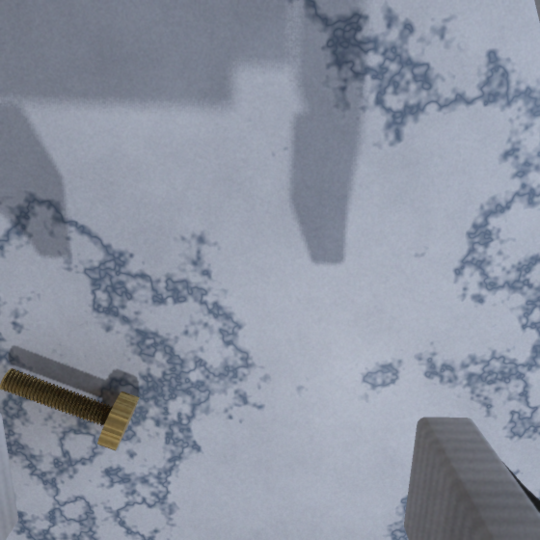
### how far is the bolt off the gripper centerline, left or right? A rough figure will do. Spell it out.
two inches left

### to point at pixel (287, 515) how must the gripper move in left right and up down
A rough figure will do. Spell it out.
one inch right, three inches down

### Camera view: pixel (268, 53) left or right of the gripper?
right

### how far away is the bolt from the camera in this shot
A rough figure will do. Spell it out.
six inches

